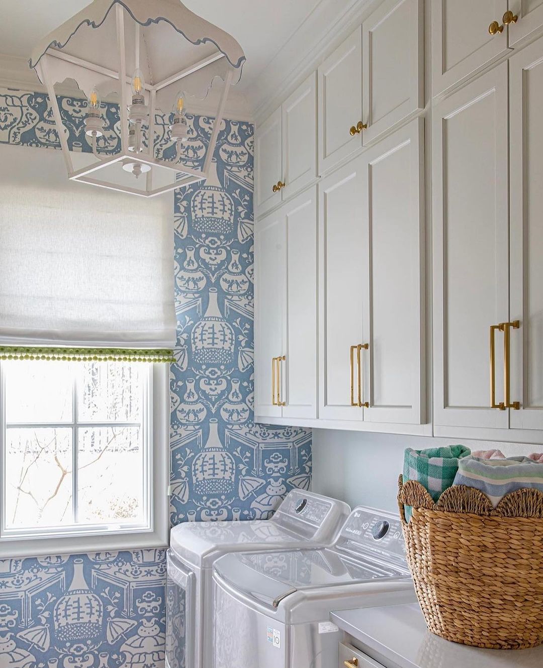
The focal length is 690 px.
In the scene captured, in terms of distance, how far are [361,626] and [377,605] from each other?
25cm

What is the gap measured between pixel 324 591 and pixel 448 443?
2.18ft

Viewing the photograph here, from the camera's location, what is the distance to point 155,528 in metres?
2.89

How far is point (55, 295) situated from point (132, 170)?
4.48ft

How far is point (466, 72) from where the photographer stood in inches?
65.1

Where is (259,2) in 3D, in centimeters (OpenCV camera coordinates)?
(-4, -114, 235)

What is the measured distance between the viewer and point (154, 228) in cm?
293

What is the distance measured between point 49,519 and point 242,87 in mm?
2012

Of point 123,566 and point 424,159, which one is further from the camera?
point 123,566

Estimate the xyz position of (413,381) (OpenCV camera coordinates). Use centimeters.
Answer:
(38, 13, 183)

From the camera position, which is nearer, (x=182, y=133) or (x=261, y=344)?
(x=182, y=133)

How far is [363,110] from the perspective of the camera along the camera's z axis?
83.7 inches

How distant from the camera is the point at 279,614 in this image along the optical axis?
5.80 feet

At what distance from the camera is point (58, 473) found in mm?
2836

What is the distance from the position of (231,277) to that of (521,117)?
70.3 inches

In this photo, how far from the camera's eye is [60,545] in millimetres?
2742

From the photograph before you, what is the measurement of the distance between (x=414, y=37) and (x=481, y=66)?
0.33 m

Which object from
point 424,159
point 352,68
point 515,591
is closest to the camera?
point 515,591

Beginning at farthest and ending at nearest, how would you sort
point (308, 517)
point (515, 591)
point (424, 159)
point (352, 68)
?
point (308, 517), point (352, 68), point (424, 159), point (515, 591)

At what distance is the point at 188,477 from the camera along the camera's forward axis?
9.73 ft

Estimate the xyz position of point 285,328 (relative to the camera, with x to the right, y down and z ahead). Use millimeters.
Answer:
(57, -23, 2742)

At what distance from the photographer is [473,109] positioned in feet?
5.36
